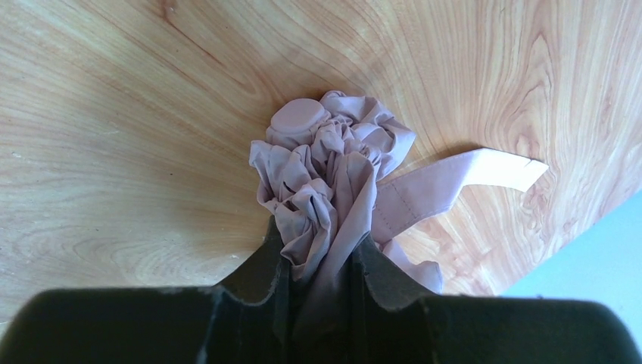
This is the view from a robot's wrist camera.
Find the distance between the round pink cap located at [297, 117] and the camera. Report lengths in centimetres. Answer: 11.6 cm
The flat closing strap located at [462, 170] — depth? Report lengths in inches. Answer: 8.5 in
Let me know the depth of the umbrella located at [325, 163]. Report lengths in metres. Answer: 0.114 m
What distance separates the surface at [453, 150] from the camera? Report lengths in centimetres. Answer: 20.3 cm
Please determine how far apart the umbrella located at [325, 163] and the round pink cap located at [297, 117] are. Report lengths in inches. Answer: 0.8 in
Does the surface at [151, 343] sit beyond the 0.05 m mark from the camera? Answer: no
